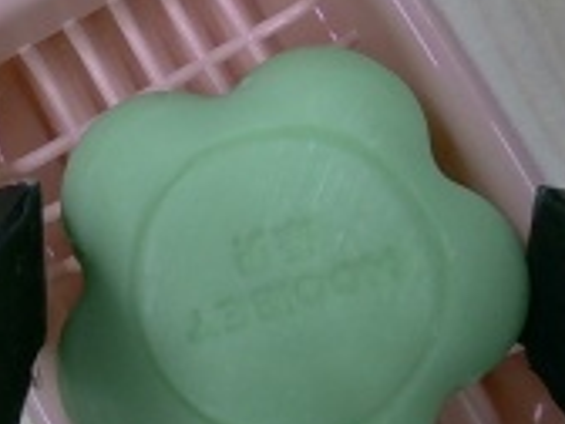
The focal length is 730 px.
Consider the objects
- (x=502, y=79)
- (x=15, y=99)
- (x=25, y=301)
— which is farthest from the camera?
(x=502, y=79)

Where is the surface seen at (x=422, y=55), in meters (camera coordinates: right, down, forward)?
(0.022, -0.025, 0.117)

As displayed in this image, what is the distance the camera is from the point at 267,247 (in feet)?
0.301

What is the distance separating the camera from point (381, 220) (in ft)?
0.306

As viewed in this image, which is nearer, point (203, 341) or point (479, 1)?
point (203, 341)

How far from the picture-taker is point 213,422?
9.1cm

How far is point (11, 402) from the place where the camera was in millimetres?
82

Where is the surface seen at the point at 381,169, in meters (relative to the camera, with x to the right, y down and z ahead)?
(0.012, -0.005, 0.094)

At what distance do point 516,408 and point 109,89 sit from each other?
8.8 centimetres

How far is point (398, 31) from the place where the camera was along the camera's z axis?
118 millimetres

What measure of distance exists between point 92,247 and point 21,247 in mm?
12

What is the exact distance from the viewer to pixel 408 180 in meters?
0.094

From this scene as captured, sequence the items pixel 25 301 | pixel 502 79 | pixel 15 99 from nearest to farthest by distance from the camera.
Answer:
pixel 25 301, pixel 15 99, pixel 502 79

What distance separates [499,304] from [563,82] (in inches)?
2.82

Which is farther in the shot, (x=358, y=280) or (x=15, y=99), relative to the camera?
(x=15, y=99)

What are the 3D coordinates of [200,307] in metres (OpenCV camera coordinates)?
(-0.010, 0.012, 0.091)

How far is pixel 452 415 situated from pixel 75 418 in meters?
0.071

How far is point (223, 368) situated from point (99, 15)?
2.55 inches

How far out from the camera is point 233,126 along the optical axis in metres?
0.093

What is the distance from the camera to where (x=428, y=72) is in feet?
0.386

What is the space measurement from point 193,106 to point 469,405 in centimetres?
7.3

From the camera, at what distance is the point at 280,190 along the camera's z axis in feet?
0.302

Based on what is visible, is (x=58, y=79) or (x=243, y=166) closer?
(x=243, y=166)
